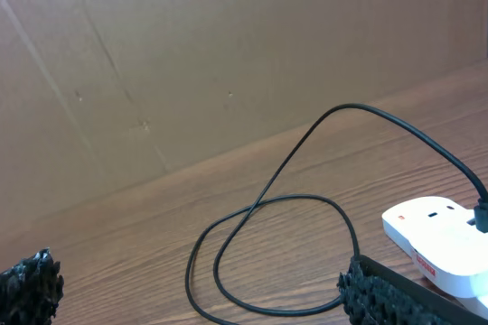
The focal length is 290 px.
Q1. how far left or right do the fingers have to go to be in line with the black plug
(A) left 190 mm
(B) right 190 mm
A1. (B) right 190 mm

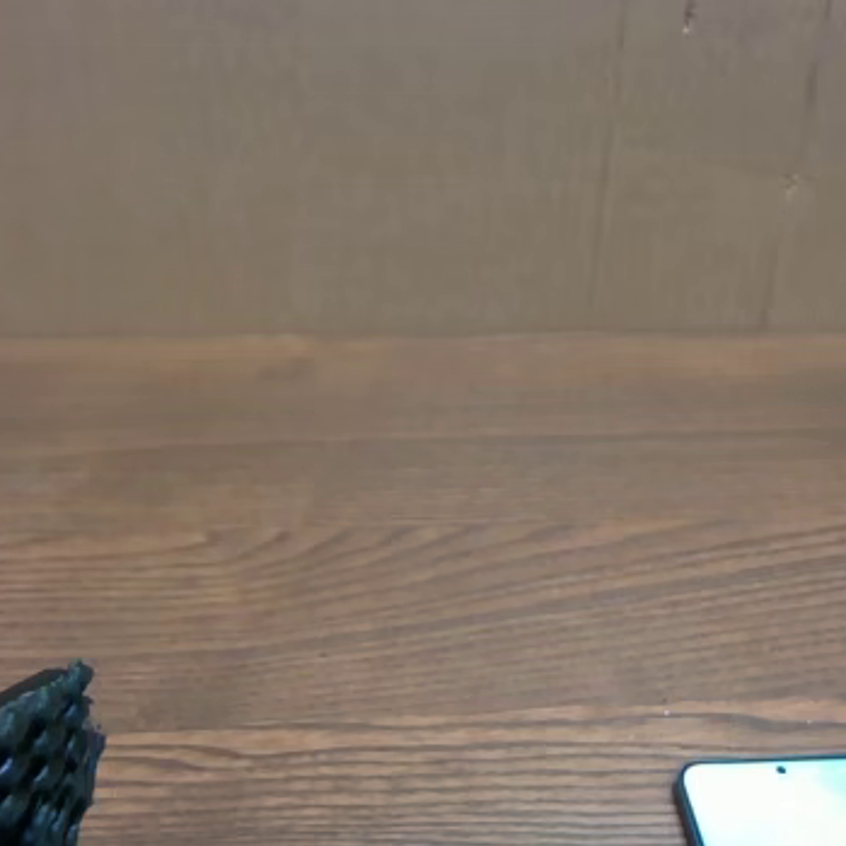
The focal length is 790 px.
Q2. how far left or right do the fingers have to go to be in line with the phone
(A) left 105 mm
(B) right 105 mm
A2. (B) right 105 mm

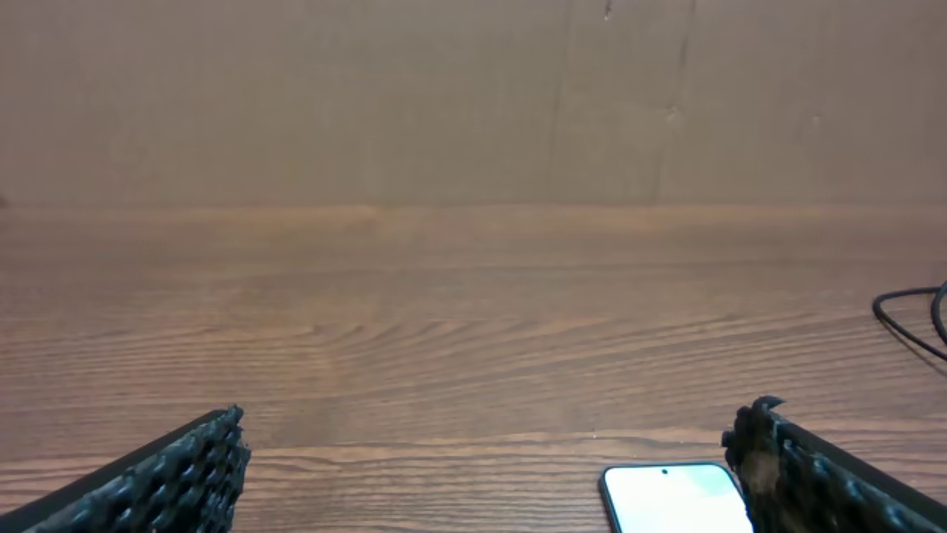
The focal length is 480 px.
Q3. how far left or right do the fingers have to go to be in line with the phone
(A) right 105 mm
(B) left 105 mm
A3. (A) right 105 mm

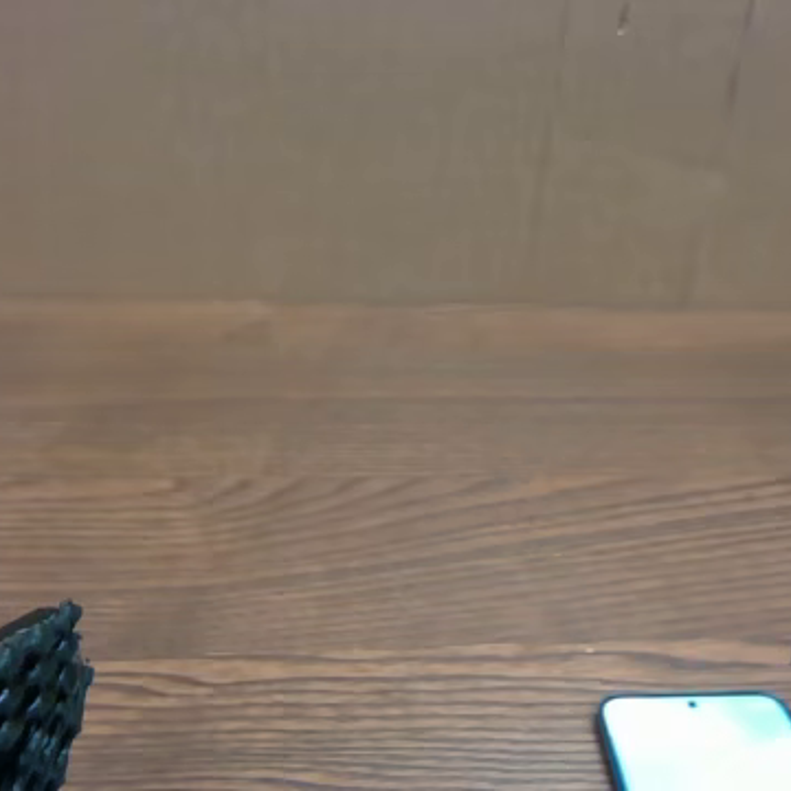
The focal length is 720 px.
Q4. how far left or right do the fingers have to go to be in line with the phone
(A) left 110 mm
(B) right 110 mm
A4. (B) right 110 mm

